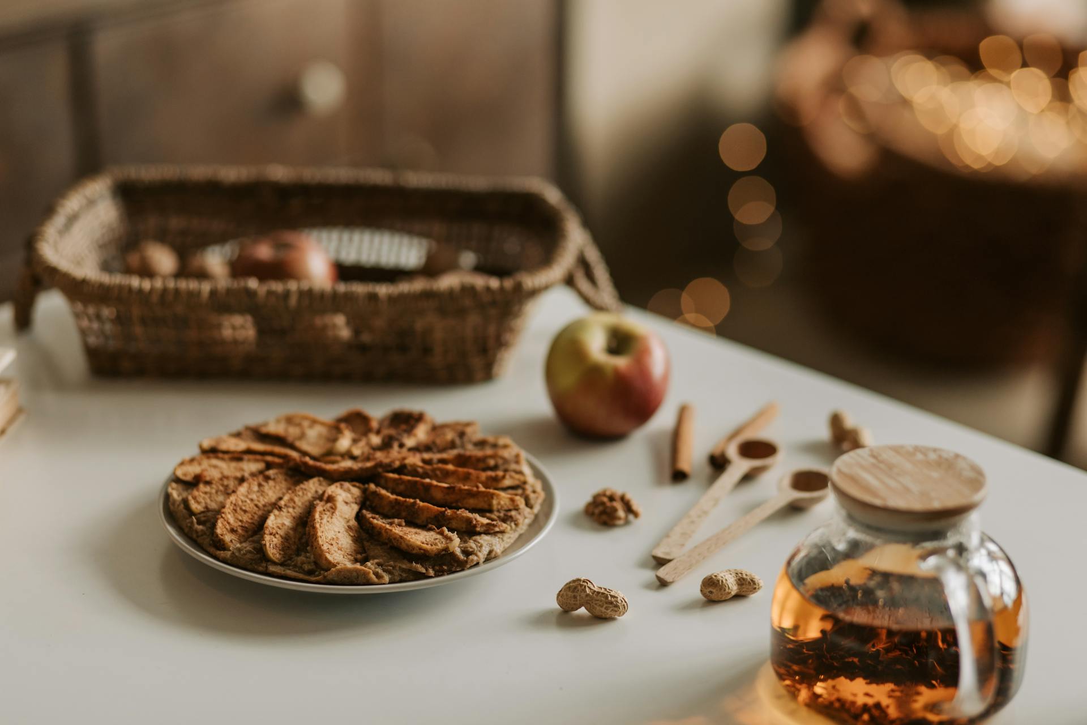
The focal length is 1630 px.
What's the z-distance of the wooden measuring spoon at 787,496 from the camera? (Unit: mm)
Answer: It's roughly 980 mm from the lens.
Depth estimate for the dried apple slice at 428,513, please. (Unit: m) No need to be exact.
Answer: It's 0.90 m away.
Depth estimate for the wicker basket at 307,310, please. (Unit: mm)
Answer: Around 1079 mm.
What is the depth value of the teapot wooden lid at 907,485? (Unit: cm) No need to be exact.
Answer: Roughly 79 cm.
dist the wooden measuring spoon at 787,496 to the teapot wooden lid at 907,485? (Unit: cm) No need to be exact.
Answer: Roughly 20 cm in a straight line.
